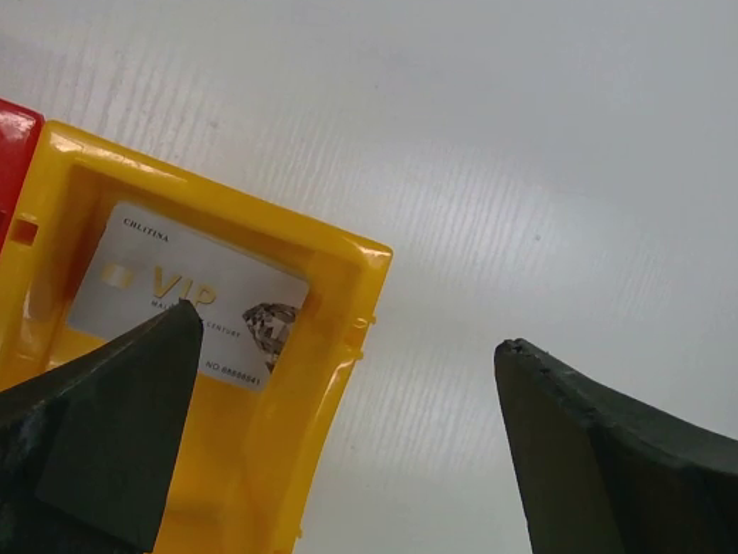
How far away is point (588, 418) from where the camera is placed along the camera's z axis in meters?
0.089

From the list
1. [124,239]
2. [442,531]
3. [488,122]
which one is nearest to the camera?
[124,239]

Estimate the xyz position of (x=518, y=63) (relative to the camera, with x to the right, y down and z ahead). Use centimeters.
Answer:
(7.9, -11.2, 29.1)

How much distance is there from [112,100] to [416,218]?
15.1 centimetres

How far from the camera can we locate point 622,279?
32.7cm

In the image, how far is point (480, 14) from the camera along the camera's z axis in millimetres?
282

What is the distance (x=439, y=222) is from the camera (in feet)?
0.951

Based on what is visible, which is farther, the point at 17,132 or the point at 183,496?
the point at 183,496

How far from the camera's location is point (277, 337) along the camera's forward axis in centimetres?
24.6

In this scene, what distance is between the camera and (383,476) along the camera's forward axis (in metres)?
0.300

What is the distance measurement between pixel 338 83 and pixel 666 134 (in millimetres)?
197

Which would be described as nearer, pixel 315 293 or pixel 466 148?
pixel 315 293

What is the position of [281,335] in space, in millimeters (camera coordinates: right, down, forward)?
(-39, 26, 246)

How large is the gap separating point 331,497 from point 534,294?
6.17 inches

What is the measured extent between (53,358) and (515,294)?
23.0 cm

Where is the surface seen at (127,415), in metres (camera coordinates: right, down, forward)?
(-0.047, 0.027, 0.107)

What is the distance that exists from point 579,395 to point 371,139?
20.0cm

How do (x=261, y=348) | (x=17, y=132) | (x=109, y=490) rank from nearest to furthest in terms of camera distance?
1. (x=109, y=490)
2. (x=17, y=132)
3. (x=261, y=348)

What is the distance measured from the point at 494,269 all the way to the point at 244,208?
0.531 feet

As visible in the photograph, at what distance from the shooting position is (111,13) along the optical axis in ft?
0.772

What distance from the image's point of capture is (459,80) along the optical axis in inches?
11.14

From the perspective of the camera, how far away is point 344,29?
10.39 inches

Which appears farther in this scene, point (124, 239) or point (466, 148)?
point (466, 148)
